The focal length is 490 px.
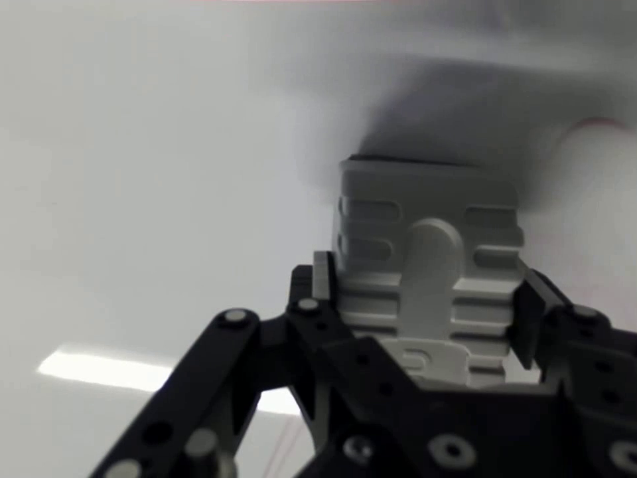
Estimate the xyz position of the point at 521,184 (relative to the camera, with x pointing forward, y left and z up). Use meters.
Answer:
(0.200, -0.083, 0.022)

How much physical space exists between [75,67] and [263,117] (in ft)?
0.245

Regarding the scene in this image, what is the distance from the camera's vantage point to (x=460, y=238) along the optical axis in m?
0.157

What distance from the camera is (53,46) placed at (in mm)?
182

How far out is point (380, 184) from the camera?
159mm

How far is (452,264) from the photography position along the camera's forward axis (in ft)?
0.513

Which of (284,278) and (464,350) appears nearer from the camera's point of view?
(464,350)

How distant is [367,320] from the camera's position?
0.156 meters

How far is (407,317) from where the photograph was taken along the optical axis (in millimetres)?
156

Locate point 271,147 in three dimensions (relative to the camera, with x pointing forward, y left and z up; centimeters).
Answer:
(19.7, 2.0, 3.7)

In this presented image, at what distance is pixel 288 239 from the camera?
0.216 meters

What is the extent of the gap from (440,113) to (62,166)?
0.520 feet

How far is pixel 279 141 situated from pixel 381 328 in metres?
0.087

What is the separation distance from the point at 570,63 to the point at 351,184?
9.4cm

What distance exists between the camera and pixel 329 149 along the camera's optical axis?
19.7cm

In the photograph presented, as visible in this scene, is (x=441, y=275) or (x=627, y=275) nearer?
(x=441, y=275)

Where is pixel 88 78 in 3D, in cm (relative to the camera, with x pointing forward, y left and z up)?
(18.7, 9.0, 6.3)

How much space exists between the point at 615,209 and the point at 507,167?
0.162 ft

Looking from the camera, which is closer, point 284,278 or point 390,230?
point 390,230

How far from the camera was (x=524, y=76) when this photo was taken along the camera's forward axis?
0.592 feet

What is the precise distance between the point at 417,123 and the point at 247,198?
0.077m
